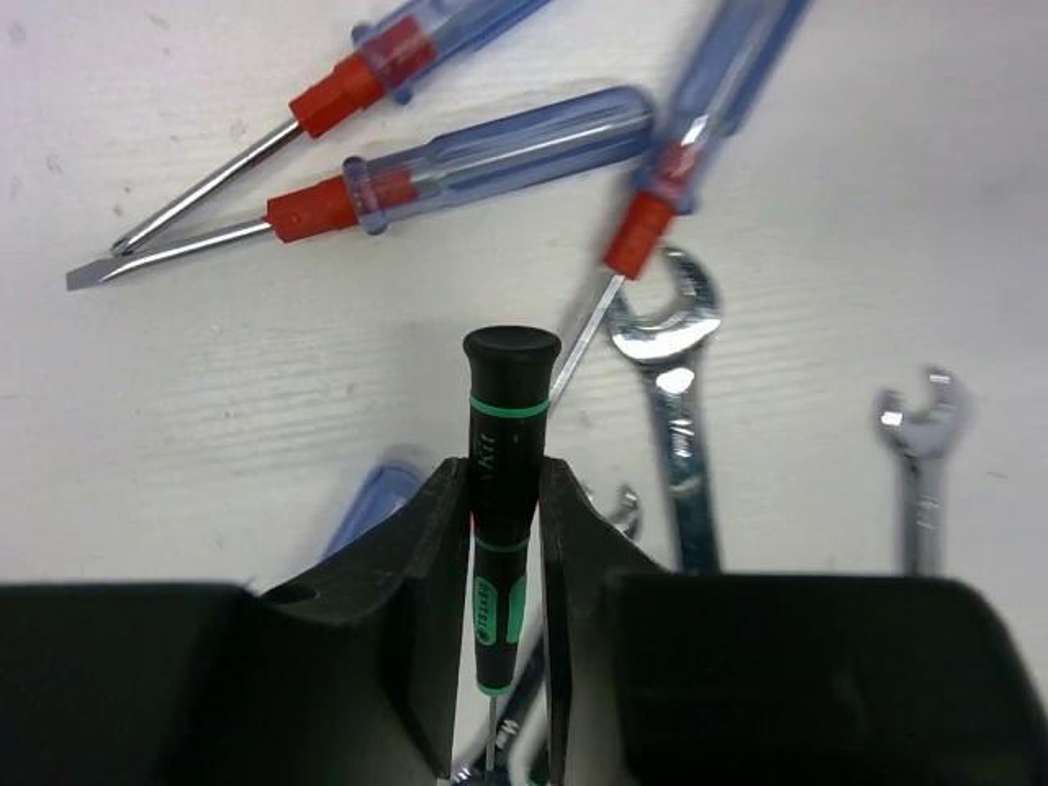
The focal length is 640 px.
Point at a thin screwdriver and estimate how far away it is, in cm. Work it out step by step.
Location: (744, 41)
Edge pixels: (637, 176), (695, 207)
Apparent size = √((695 - 637)² + (207 - 176)²) = 66 px
Real size ≈ 1.8 cm
Depth = focal length · real size / apparent size = 640 · 1.8 / 66 = 17.5 cm
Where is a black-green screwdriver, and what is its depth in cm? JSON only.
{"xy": [511, 359], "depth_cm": 12.4}
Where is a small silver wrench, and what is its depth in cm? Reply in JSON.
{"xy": [664, 347], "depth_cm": 19.5}
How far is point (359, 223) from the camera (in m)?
0.167
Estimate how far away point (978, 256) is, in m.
0.197
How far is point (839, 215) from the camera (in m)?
0.190
